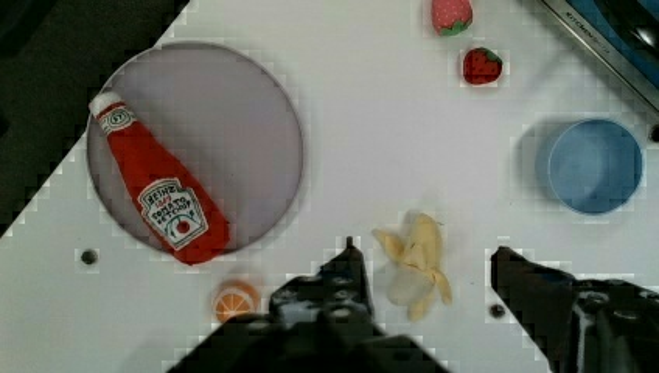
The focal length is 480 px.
Depth of pixel x=398, y=24 from the viewer in metres? Digits only.

0.595

Which is closer: the pale yellow peeled toy banana near x=414, y=263, pixel x=560, y=330?

pixel x=560, y=330

How distant is pixel x=446, y=198 from the pale yellow peeled toy banana near x=414, y=263 in metres? Digits only.

0.089

